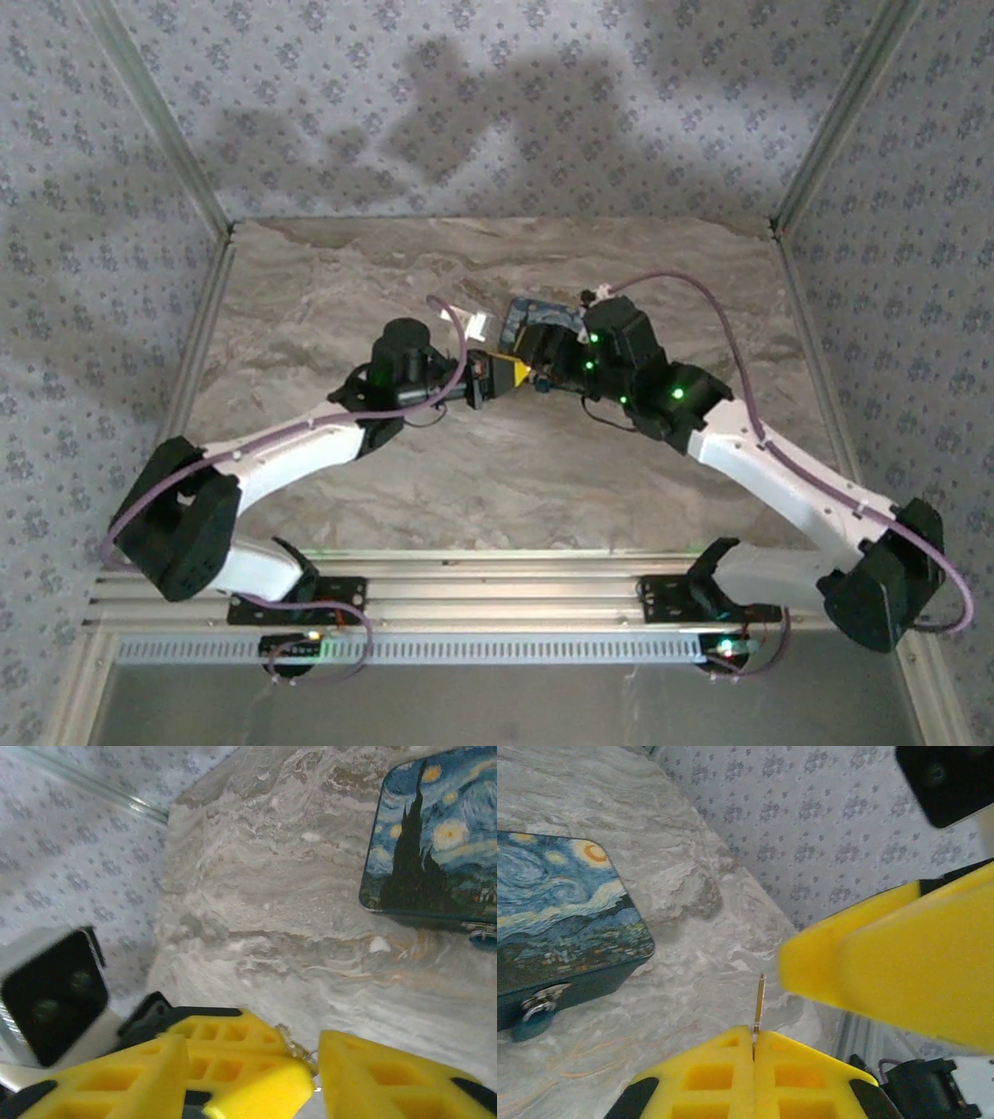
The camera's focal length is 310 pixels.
please estimate depth for the surface at (643, 997)
In mm, please. Roughly is fine. Number only.
316
quick q: the surface at (862, 838) under 300 mm from the cam?
nope
Estimate how far from the lens the starry-night box at (559, 917) is. In mm, please. Roughly is fine. Number only.
219
What's the range from the camera to the padlock at (534, 1010) in mm? Roughly is fine. Number only.
208
Please compute the straight-line distance between the padlock at (534, 1010) and the surface at (640, 1101). In mm, please. Roughly is fine. Number only.
200
Which one is more distant from the lens: the surface at (688, 985) or the surface at (714, 956)?
surface at (714, 956)
